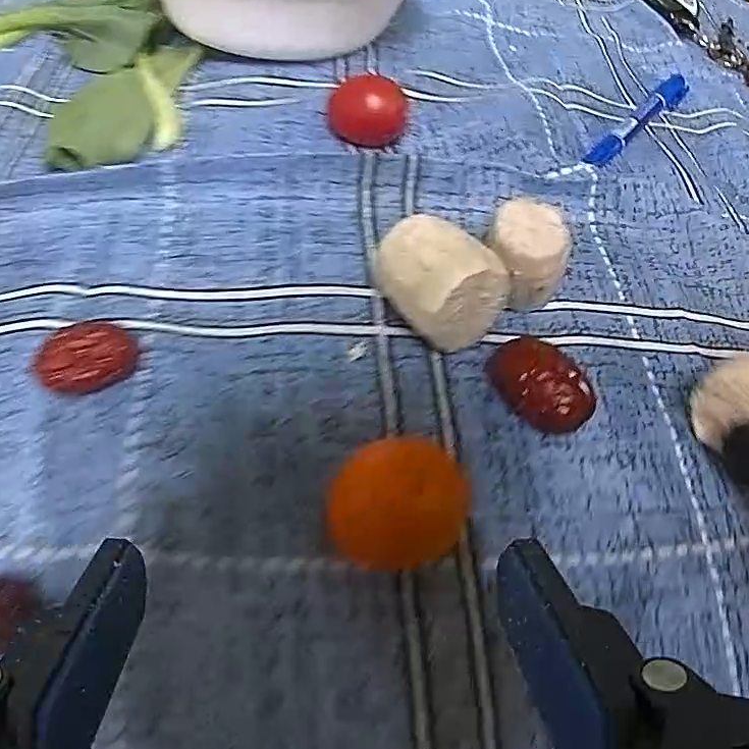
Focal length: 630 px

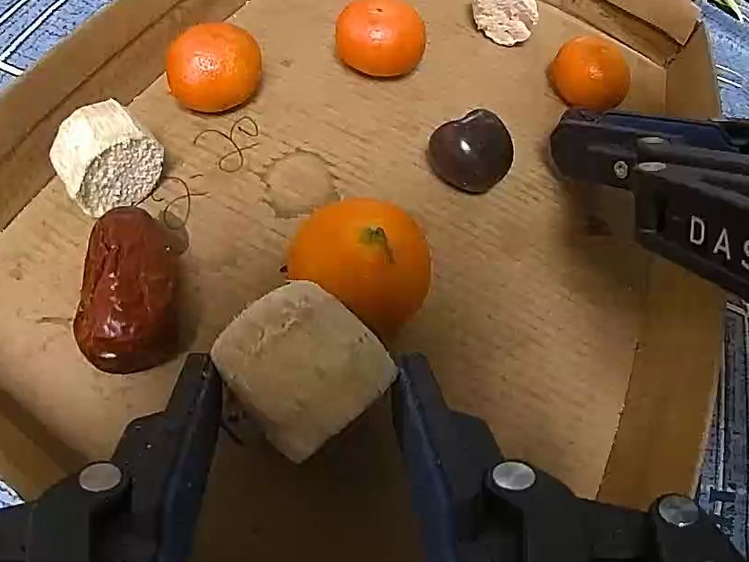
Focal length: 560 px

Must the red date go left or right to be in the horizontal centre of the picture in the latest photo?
right
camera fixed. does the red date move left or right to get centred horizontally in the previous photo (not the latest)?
left
